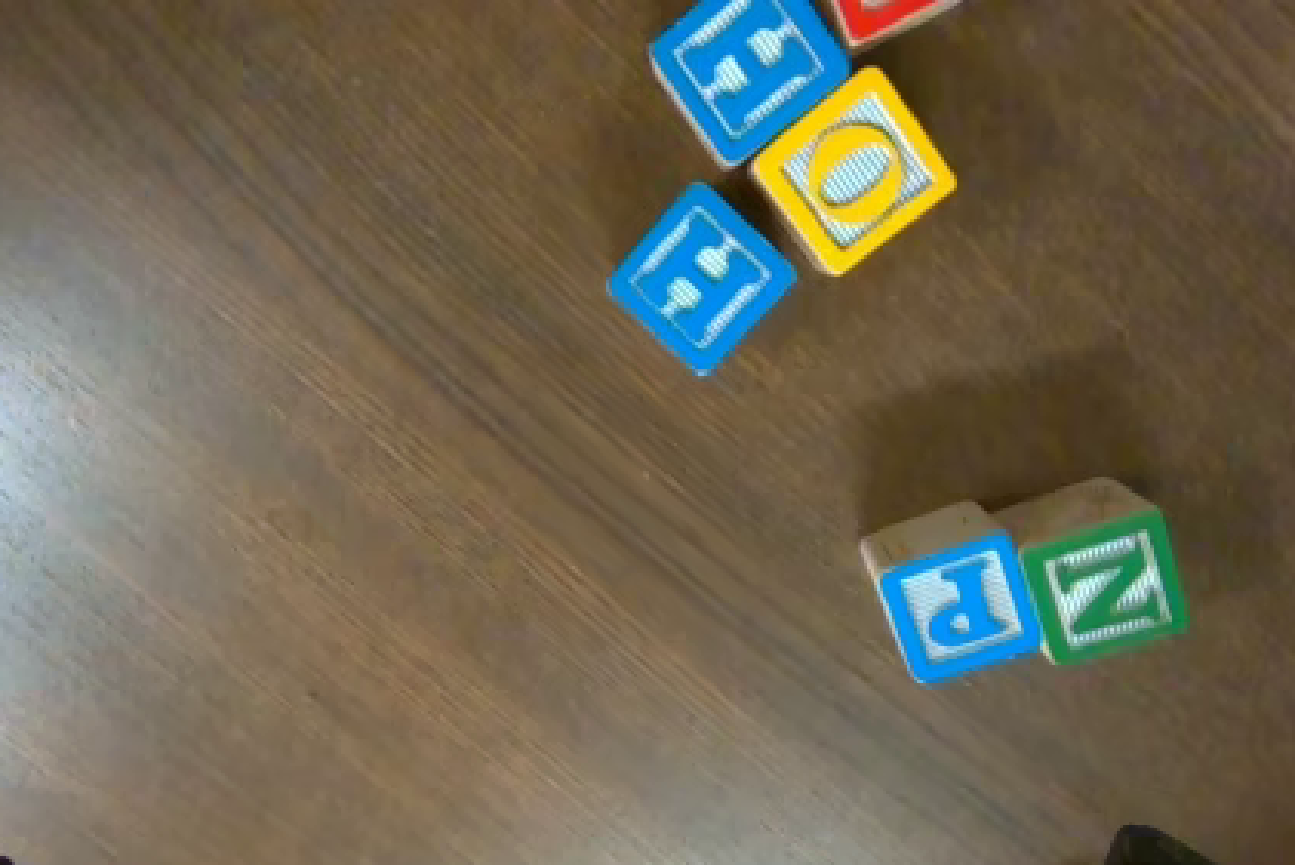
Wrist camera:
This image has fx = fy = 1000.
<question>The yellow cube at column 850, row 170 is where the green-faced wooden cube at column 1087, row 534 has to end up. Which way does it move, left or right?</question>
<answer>left</answer>
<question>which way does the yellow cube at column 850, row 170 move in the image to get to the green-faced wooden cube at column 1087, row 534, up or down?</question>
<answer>down</answer>
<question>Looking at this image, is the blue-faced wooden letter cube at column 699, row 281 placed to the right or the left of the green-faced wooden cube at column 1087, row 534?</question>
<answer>left</answer>
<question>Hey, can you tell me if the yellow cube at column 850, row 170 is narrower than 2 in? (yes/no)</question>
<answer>yes</answer>
